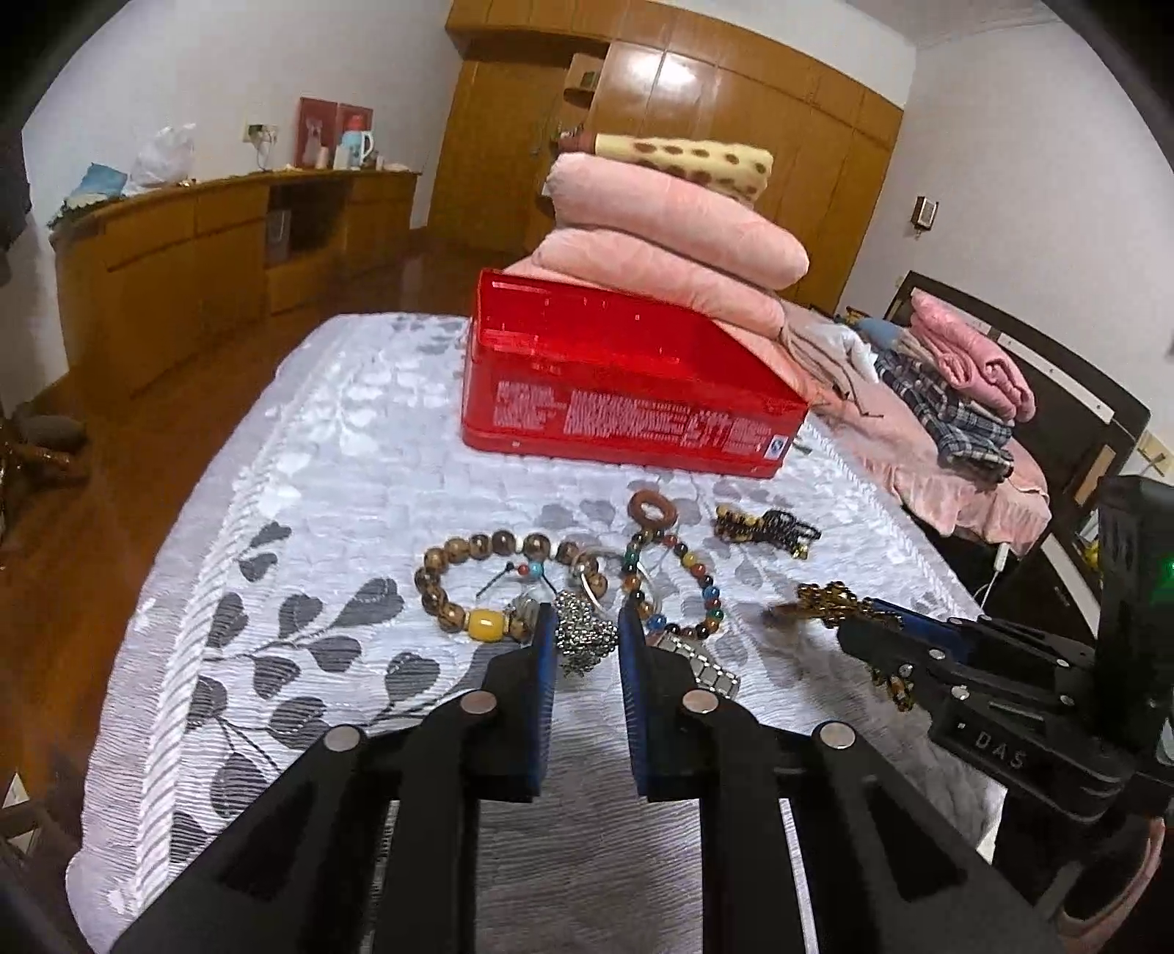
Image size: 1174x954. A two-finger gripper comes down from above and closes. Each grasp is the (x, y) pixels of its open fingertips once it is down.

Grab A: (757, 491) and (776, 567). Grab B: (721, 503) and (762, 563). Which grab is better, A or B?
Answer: B

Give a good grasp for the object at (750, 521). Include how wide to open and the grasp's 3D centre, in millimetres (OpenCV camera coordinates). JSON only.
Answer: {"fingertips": [[741, 506], [756, 565]], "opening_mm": 56, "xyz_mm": [100, 21, 267]}

